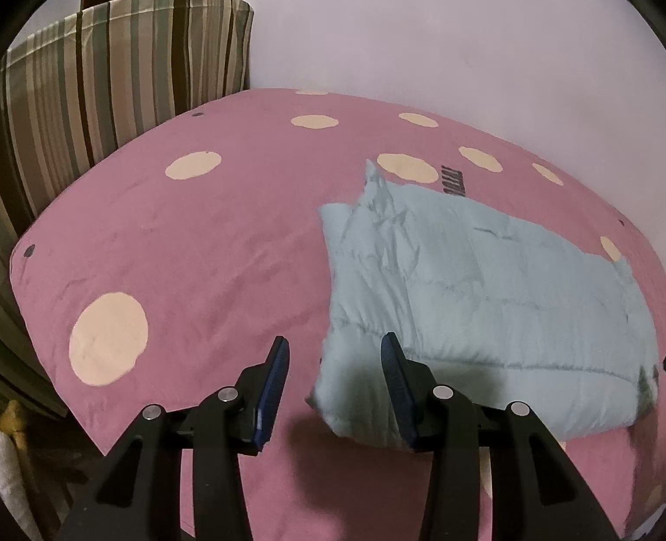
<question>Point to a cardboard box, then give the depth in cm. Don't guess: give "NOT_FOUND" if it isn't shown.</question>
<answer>NOT_FOUND</answer>
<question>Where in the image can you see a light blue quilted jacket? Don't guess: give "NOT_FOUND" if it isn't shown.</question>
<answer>477,299</answer>
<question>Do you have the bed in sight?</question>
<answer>yes</answer>
